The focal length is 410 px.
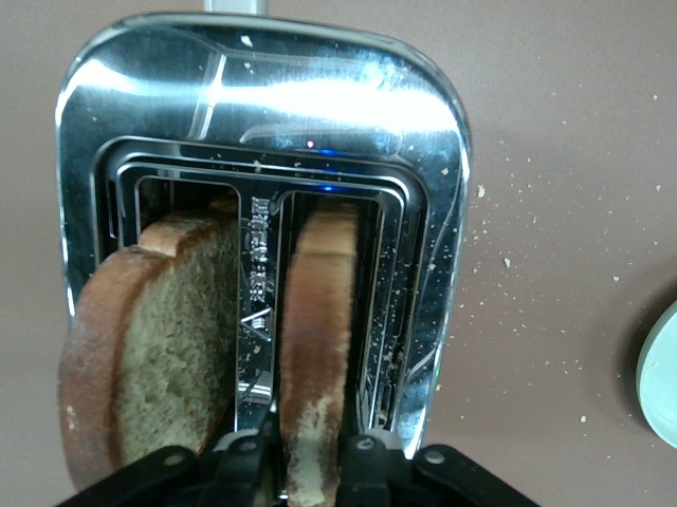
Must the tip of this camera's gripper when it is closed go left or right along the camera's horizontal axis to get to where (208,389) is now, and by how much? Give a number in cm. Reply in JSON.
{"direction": "left", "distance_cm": 5.0}

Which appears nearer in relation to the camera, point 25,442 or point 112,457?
point 112,457

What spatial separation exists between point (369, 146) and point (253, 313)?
0.250ft

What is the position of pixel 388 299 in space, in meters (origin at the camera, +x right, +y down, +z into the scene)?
(0.018, 0.016, 0.158)

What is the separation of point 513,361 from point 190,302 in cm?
31.9

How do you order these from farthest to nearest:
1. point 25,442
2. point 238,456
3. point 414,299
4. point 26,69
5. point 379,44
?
1. point 25,442
2. point 26,69
3. point 414,299
4. point 379,44
5. point 238,456

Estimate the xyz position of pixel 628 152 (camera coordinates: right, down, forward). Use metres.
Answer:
(0.226, -0.083, 0.319)

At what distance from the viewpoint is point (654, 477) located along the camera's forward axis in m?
0.42

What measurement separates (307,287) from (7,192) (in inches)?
12.77

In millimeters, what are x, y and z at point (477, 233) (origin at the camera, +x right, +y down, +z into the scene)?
(112, -20, 339)

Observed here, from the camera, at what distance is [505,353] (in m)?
0.37

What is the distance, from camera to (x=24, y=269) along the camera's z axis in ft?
1.12

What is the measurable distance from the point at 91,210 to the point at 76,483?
0.09m

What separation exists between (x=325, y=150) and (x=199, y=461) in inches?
4.10

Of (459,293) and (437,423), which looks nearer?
(459,293)

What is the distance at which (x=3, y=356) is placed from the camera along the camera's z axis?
1.208ft

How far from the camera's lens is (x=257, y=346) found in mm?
164

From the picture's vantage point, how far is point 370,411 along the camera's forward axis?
174mm

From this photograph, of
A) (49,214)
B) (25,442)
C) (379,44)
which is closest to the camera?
(379,44)

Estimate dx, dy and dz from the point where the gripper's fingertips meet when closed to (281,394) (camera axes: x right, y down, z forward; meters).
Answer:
(-0.009, -0.018, -0.031)

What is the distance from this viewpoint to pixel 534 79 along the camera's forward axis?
30.2cm

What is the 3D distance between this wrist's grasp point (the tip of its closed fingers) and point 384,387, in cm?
3.0

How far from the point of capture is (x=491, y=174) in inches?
12.75

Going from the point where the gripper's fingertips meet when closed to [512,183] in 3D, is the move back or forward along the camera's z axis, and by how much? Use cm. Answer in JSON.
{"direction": "forward", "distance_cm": 16.2}

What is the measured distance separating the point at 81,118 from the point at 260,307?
8.9 centimetres

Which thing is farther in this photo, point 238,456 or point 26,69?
point 26,69

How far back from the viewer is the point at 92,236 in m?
0.15
